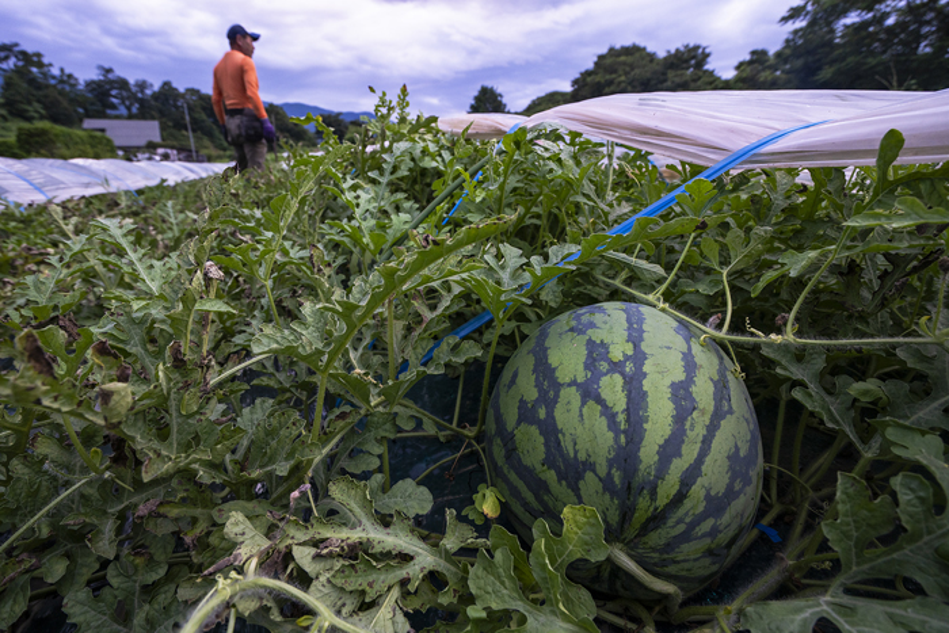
Operator: What depth would a depth sensor at the camera report for the serrated green leaf seen at (x=377, y=542)? Answer in a sentence.
Robot: The depth is 45.3 centimetres.
Operator: Before I do anything, I need to know how wide the large watermelon seen at (x=629, y=441) is. Tell me briefly.
Robot: Probably around 28.2 centimetres.
Operator: the depth at the blue rope seen at (x=648, y=210)? Tell me briefly.
Robot: Around 63.5 centimetres.
